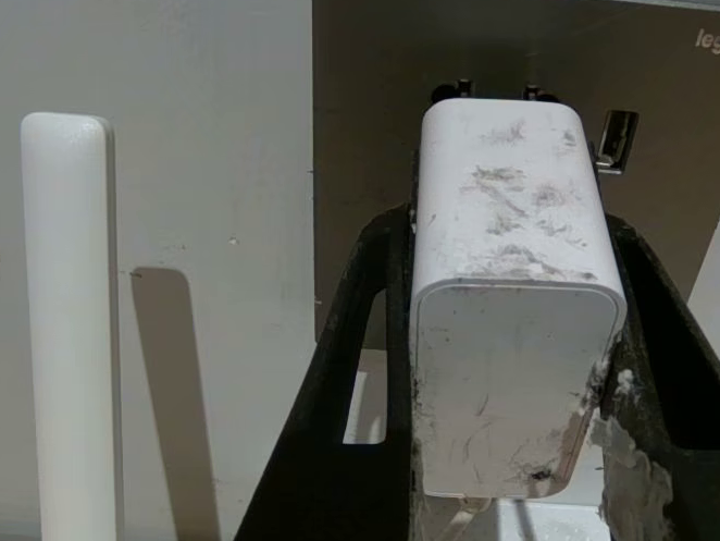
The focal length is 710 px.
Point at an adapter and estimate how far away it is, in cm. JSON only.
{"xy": [513, 298], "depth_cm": 10.2}
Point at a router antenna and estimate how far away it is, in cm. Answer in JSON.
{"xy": [65, 351], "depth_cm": 12.1}
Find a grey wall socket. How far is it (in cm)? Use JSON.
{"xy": [685, 146], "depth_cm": 14.4}
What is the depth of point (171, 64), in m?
0.143
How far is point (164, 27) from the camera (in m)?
0.139
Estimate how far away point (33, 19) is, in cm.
13.8
